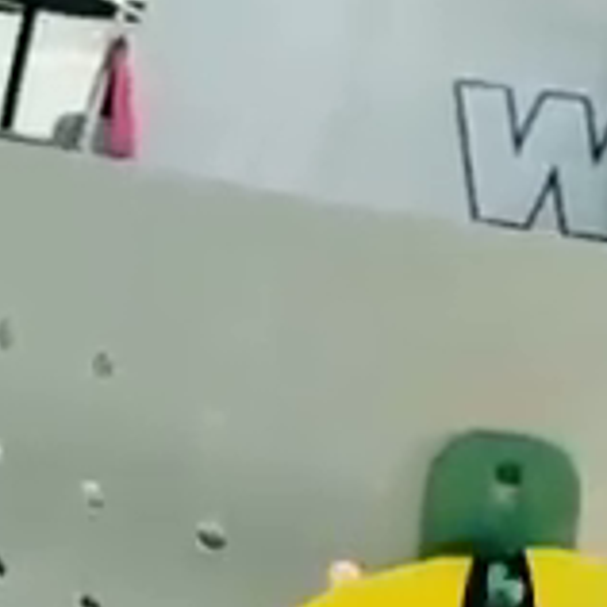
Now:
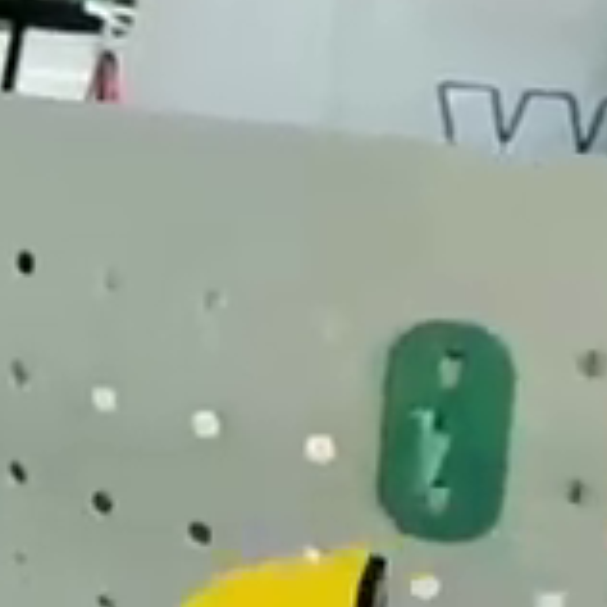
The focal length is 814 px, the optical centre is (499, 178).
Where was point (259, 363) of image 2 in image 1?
[267, 475]
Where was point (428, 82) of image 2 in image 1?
[443, 80]
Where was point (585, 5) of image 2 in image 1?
[604, 7]
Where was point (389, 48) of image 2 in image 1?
[404, 44]
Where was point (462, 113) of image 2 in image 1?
[477, 112]
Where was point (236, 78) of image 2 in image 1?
[248, 70]
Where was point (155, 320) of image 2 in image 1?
[144, 416]
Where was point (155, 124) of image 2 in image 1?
[144, 183]
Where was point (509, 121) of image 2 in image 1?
[523, 122]
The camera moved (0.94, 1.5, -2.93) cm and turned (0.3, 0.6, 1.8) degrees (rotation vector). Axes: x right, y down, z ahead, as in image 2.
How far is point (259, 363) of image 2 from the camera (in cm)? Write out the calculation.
Match in image 1: (267, 475)
Lens distortion: too large to triangulate
Depth ≈ 15.7 cm
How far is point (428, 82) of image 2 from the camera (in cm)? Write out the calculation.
Match in image 1: (443, 80)
Lens distortion: small
Corrected for the turn = (443, 80) rotated by (-0.3, -0.6, -1.8) degrees = (431, 86)
Parallax in y = 86 − 82 = 4 px, too small to triangulate
Depth ≈ 259.5 cm
